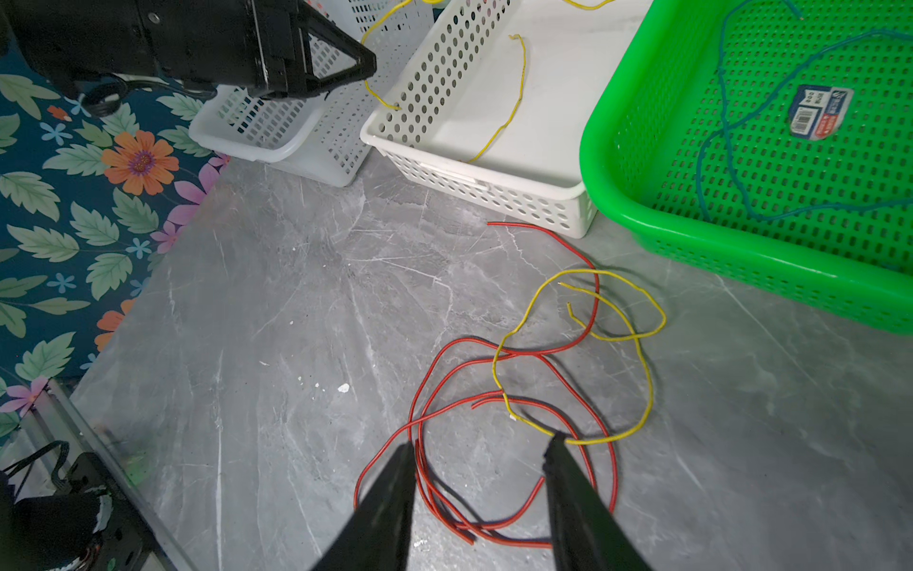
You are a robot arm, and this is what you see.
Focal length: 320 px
Exercise: find the lateral displacement from the fingertips to the label sticker located at <815, 113>. Use a full sentence.
The horizontal offset in the image from the tool tip to the label sticker located at <815, 113> is 27.8 centimeters right.
What's the forward offset of the label sticker located at <815, 113> from the fingertips along the tool axis? Use a full sentence.
To be level with the label sticker located at <815, 113>, the gripper must still advance 22.8 centimeters.
how much up/down does the arm need to go, in the gripper's own frame, to face the label sticker located at <815, 113> straight on
Use a full sentence.
The gripper's vertical error to the label sticker located at <815, 113>, expressed in its own frame, is 8.4 centimeters up.
